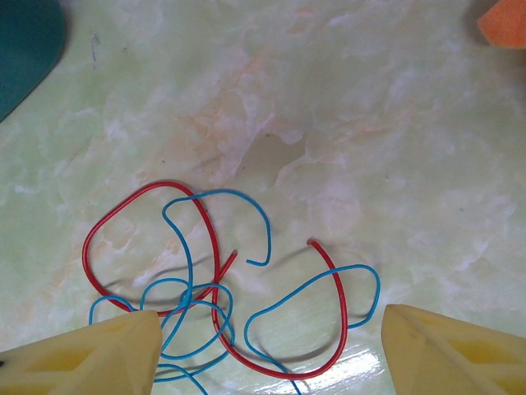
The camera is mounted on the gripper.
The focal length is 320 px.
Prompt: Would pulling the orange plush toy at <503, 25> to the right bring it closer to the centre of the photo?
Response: no

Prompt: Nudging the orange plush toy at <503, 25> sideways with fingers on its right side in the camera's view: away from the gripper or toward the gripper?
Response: toward the gripper

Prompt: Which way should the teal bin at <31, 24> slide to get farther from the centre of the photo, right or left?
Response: left

